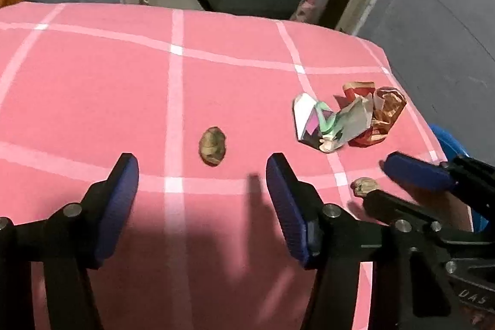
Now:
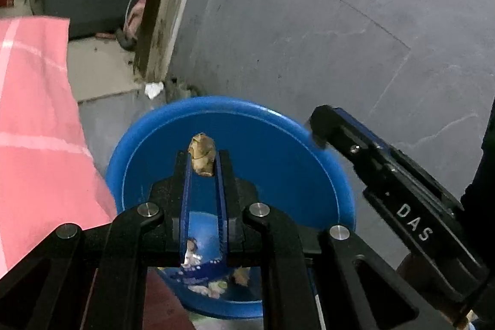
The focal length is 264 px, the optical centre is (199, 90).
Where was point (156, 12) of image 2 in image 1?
[337, 20]
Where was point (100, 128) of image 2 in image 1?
hidden
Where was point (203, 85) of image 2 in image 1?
hidden
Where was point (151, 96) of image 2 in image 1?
hidden
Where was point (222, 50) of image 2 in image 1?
hidden
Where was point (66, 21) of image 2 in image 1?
[382, 50]
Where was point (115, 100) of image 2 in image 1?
hidden
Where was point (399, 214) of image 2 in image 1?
on the gripper
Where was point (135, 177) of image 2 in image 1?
hidden
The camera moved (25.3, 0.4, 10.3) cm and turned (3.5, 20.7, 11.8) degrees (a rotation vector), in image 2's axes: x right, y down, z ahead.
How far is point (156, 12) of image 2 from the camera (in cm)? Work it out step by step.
Same point in image 1: (337, 20)
Lens distortion: too large to triangulate
Depth: about 84.2 cm
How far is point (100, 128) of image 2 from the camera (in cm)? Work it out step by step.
Same point in image 1: hidden, so can't triangulate
Depth: about 77.1 cm
